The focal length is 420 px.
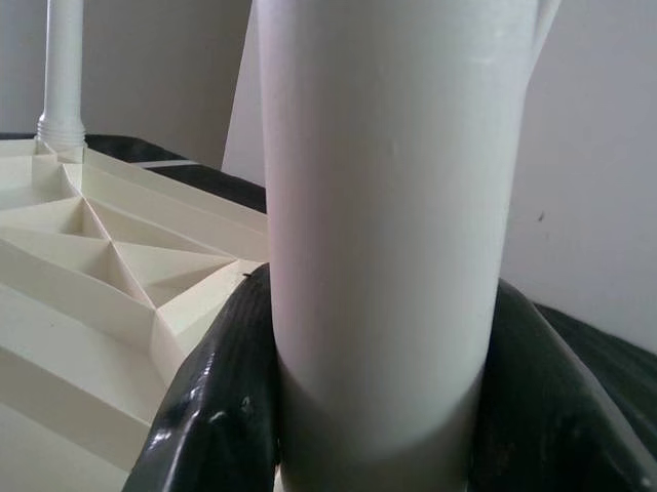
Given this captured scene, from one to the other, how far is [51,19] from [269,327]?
21.77 inches

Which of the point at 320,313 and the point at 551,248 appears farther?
the point at 551,248

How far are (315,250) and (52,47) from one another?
0.558 m

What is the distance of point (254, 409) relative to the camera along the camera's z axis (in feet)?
0.188

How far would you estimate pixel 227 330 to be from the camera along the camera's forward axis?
2.59 inches

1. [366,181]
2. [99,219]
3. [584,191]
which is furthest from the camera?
[584,191]

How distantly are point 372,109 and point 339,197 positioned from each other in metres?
0.012

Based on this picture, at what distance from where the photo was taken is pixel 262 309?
7.0 centimetres

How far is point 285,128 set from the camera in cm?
5.8

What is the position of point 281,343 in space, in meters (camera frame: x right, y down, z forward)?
(-0.007, 0.016, 0.064)

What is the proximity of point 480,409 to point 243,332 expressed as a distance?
0.128 feet

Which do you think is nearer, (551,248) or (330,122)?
(330,122)

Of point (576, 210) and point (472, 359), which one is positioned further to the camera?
point (576, 210)

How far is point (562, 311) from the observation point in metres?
0.522

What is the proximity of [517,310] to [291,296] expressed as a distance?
0.037 m

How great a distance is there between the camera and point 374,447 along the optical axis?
6.1 cm

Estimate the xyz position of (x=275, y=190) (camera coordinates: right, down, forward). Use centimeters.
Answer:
(-0.8, -0.8, 6.1)

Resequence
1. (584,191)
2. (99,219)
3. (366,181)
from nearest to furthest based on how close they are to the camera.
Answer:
(366,181)
(99,219)
(584,191)

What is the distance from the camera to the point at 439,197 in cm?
5.4

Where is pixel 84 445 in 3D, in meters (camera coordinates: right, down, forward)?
(-0.099, 0.083, 0.169)

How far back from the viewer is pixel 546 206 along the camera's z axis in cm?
51.7

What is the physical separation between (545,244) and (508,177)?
1.728 feet

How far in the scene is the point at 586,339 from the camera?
43.5 centimetres
